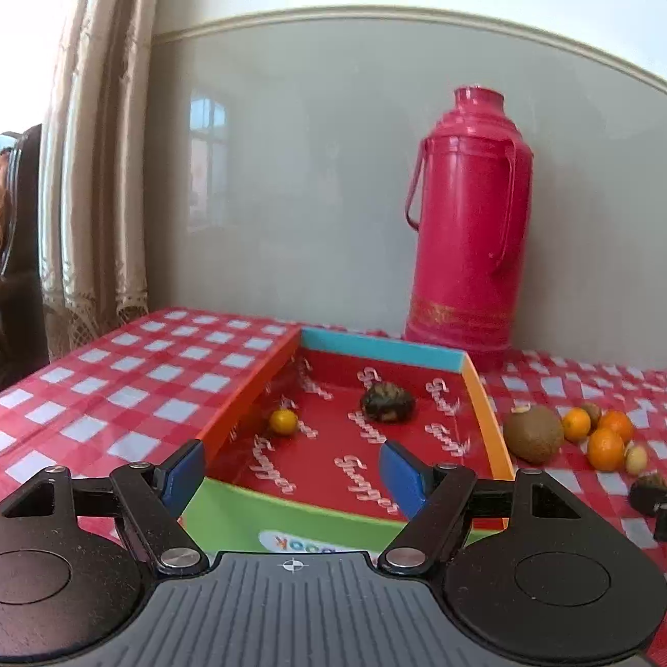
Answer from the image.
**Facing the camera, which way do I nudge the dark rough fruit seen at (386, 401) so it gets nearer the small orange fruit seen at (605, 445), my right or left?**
left

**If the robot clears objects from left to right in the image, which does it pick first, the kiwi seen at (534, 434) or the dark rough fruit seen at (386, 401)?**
the dark rough fruit

